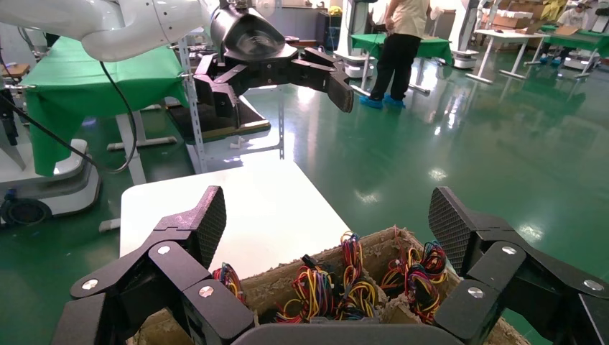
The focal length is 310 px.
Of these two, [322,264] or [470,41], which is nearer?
[322,264]

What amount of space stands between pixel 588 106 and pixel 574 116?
1.929 feet

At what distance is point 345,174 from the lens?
2434 mm

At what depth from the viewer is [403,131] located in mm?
3154

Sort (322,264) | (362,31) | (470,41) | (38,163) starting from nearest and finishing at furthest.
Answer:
(322,264), (38,163), (362,31), (470,41)

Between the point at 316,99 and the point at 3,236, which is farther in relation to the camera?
the point at 316,99

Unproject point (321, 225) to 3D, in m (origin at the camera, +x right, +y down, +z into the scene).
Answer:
(0.041, 0.142, 0.905)

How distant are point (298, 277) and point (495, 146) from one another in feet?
10.35

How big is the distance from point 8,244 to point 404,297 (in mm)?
2154

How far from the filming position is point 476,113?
12.097 feet

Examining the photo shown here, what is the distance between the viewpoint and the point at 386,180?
2.38m

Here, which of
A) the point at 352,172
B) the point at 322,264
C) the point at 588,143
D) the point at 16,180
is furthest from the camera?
the point at 588,143

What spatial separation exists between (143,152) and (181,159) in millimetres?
360

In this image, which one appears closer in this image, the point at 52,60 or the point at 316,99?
the point at 52,60

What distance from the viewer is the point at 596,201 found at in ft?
7.54

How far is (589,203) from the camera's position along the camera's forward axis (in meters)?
2.28

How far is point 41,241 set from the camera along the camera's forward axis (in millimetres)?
1699

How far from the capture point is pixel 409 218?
6.661 feet

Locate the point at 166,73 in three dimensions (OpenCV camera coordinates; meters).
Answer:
(-0.619, -0.452, 1.377)

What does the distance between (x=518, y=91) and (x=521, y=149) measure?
2.09 metres

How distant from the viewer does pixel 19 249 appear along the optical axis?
165.2 cm

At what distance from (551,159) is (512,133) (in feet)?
1.81

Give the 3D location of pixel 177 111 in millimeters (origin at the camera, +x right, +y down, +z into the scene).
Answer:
(-854, -429, 2064)
